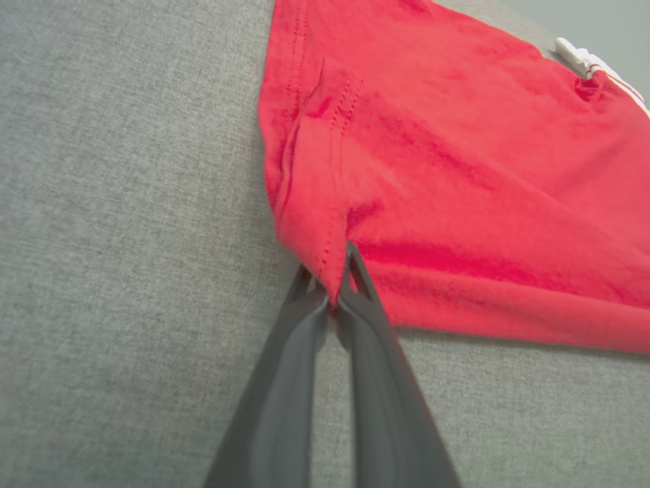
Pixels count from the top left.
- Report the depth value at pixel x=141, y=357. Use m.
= 0.09
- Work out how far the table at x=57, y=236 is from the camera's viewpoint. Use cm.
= 9
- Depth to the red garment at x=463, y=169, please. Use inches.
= 6
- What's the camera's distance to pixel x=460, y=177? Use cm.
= 15
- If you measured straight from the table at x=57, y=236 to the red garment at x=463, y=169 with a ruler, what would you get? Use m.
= 0.16
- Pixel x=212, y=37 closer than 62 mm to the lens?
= Nope
